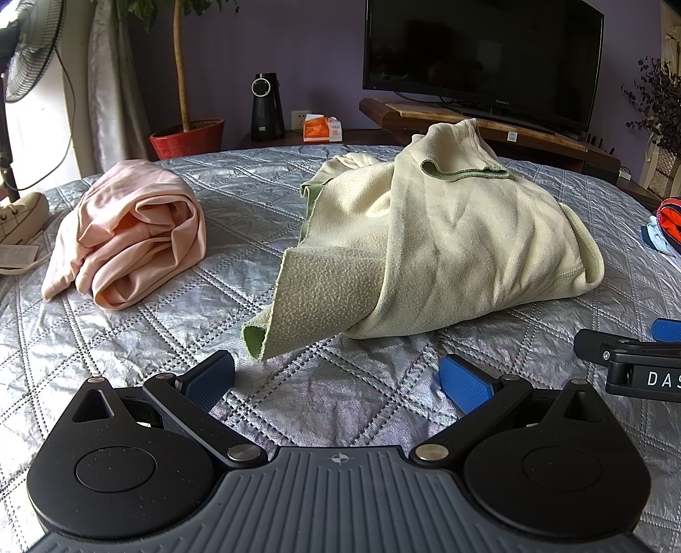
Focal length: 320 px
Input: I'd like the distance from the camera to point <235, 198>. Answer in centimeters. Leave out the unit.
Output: 28.9
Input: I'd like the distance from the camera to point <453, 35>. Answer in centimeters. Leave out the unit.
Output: 73.0
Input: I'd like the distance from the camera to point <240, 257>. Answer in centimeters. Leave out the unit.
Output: 20.8
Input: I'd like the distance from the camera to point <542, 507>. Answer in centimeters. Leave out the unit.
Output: 3.5
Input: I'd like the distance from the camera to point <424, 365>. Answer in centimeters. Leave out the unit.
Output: 14.2
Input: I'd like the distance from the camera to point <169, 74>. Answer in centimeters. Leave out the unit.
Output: 86.9
